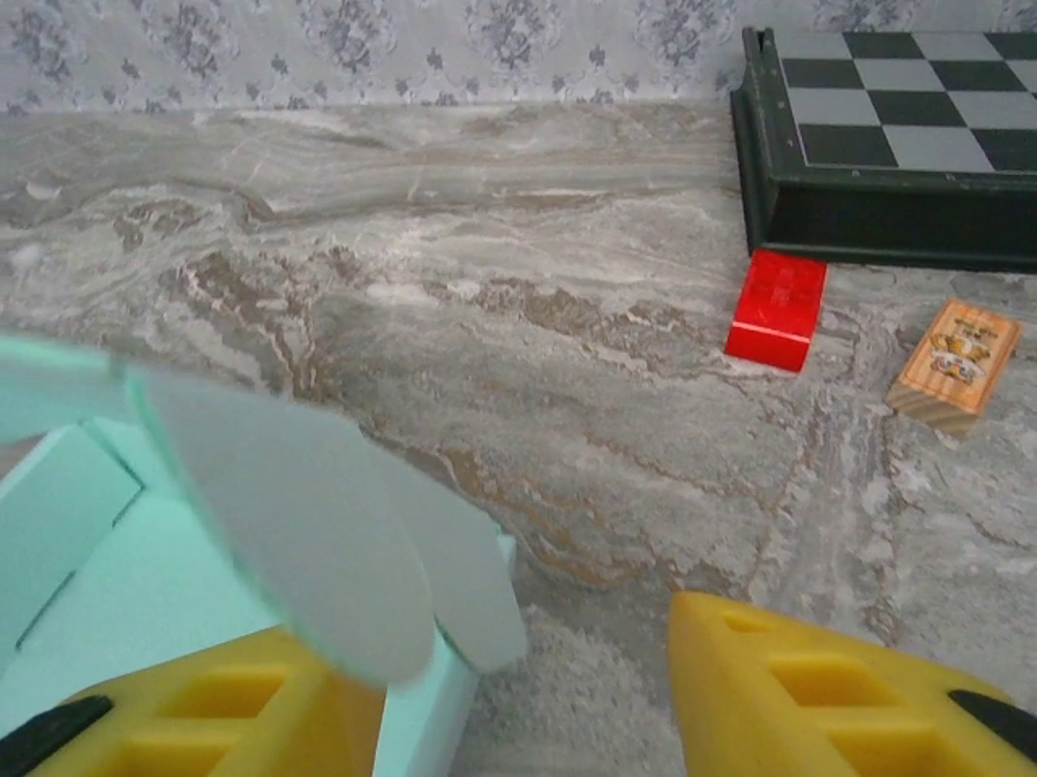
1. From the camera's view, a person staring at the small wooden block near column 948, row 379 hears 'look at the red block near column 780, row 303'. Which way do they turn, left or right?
left
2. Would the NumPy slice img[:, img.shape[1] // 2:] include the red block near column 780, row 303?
yes
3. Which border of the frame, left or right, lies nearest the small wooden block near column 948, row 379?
right
